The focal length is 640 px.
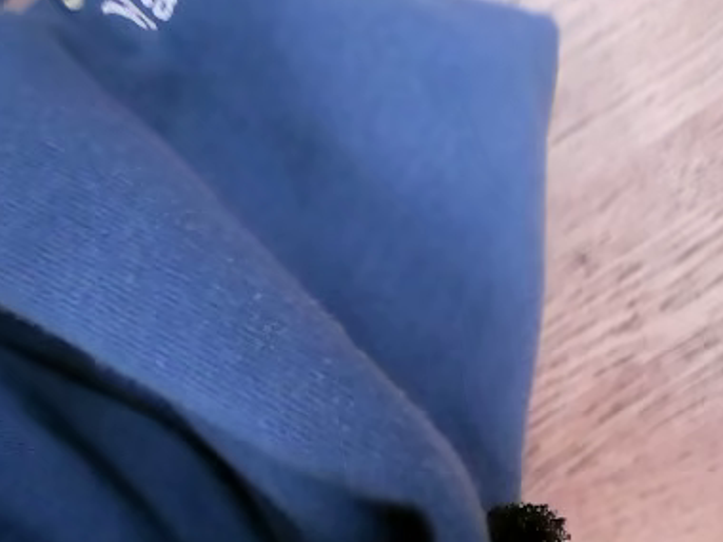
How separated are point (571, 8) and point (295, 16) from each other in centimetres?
6.9

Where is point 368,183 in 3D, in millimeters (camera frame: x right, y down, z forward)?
(2, -22, 167)

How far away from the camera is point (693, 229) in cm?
16.4

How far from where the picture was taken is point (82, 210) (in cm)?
10.2

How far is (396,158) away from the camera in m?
0.17

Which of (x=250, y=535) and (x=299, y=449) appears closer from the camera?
(x=299, y=449)

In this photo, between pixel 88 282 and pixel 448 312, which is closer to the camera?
pixel 88 282

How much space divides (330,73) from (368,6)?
0.02 m

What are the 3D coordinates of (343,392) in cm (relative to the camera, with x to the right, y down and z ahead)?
(-0.3, 1.8, 9.3)

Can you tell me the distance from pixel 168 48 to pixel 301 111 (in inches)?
1.45

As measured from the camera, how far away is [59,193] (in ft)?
0.34

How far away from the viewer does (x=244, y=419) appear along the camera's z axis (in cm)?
9.4

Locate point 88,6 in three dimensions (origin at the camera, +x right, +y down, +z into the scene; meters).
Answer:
(-0.068, -0.066, 0.173)

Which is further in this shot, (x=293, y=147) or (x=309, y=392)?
(x=293, y=147)

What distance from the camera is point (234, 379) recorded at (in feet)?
0.31

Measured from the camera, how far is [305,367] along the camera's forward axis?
0.09m

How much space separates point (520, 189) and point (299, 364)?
0.306 feet

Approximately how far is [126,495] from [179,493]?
0.036 ft

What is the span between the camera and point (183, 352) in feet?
0.31

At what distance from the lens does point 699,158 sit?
162 millimetres
